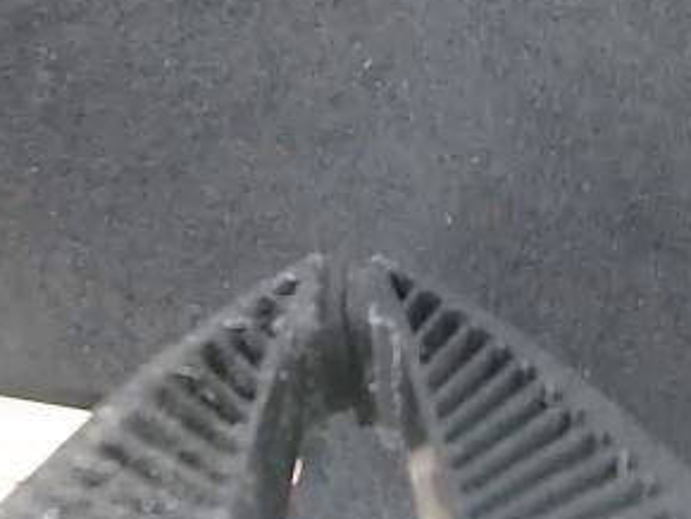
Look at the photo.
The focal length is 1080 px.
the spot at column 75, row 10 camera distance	171 millimeters
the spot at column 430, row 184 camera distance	165 millimeters
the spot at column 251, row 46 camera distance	169 millimeters
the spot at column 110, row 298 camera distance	167 millimeters
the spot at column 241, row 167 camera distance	167 millimeters
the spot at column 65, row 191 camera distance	169 millimeters
